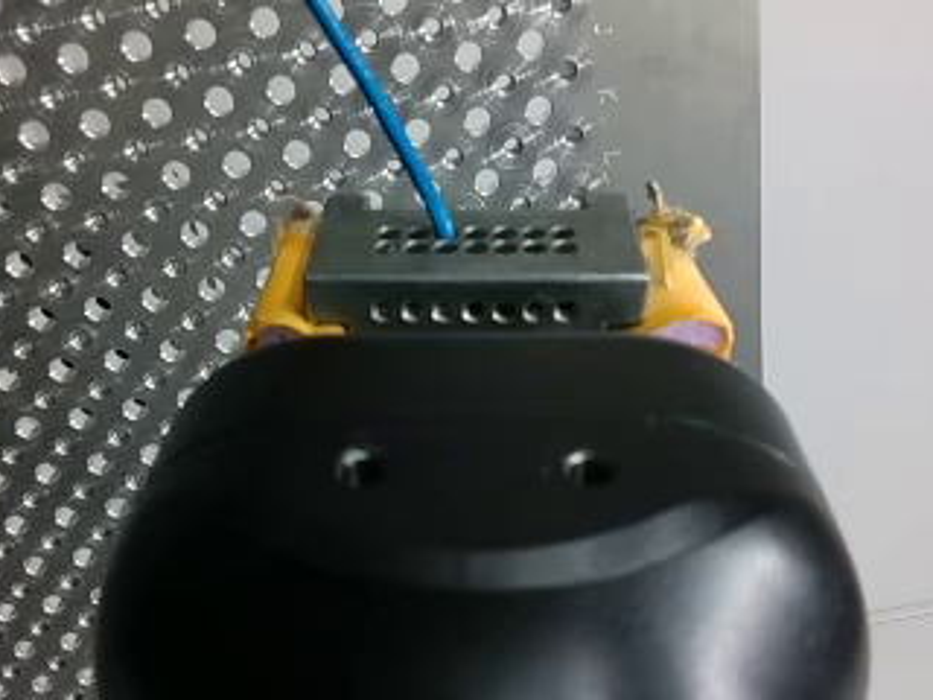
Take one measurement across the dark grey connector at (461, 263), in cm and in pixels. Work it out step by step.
Actual size ≈ 4.7 cm
Edge pixels: (307, 263), (645, 263)
Size in the image = 645 − 307 = 338 px
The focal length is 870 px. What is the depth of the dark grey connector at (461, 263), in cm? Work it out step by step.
Distance from the camera = focal length × actual size ÷ size in the image = 870 × 4.7 ÷ 338 = 12.1 cm
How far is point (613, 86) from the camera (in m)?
0.284
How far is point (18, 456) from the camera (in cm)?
33.0
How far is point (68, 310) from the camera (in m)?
0.306
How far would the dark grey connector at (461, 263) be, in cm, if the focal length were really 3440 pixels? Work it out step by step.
Distance from the camera = focal length × actual size ÷ size in the image = 3440 × 4.7 ÷ 338 = 47.8 cm
